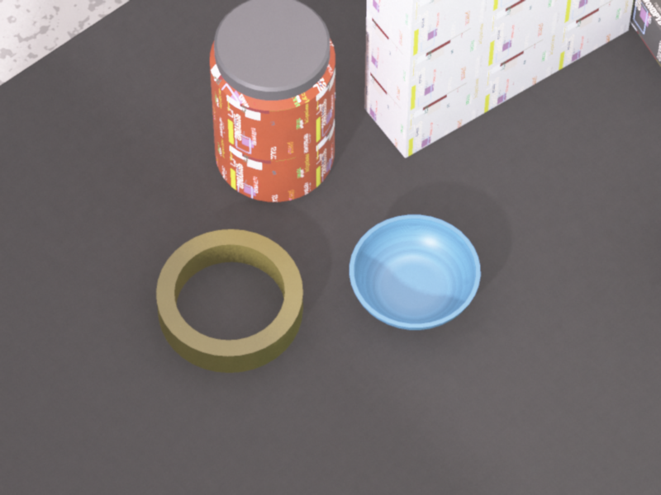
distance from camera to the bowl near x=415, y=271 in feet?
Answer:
6.5 feet
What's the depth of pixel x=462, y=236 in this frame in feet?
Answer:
6.5 feet
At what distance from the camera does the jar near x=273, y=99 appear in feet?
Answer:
6.3 feet
